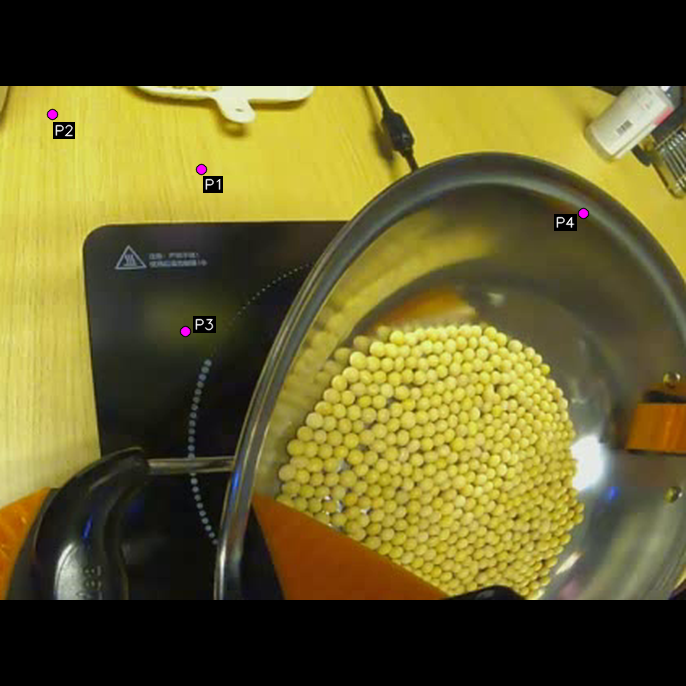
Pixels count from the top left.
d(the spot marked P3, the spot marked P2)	194mm
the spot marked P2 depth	258mm
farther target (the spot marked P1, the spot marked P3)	the spot marked P1
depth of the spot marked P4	215mm
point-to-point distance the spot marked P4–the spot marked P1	223mm
